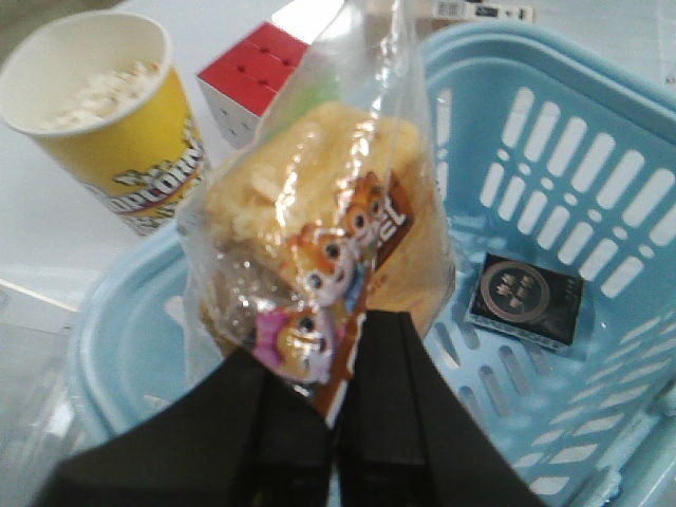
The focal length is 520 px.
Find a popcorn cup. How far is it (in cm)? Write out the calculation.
Position in the image: (139, 157)
Edge pixels: (65, 168), (170, 41)
Size in the image = √((170 - 65)² + (168 - 41)²) = 165 px
Real size ≈ 11.2 cm
Distance = focal length · real size / size in the image = 520 · 11.2 / 165 = 35.3 cm
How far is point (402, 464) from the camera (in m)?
0.07
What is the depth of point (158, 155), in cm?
37.5
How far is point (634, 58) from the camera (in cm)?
53.2
